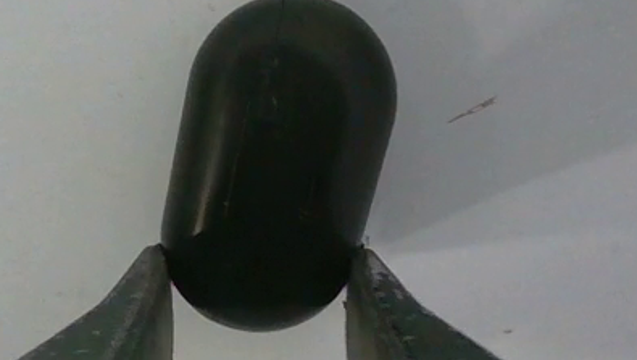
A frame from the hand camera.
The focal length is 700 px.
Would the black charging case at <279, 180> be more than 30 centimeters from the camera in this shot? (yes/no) No
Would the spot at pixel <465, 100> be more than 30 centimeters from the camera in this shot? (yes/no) No
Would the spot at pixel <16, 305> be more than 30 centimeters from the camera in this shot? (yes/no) No
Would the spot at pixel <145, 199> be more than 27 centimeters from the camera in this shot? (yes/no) No
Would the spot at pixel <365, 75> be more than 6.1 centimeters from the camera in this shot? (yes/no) Yes
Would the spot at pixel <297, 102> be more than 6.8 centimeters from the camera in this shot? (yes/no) Yes
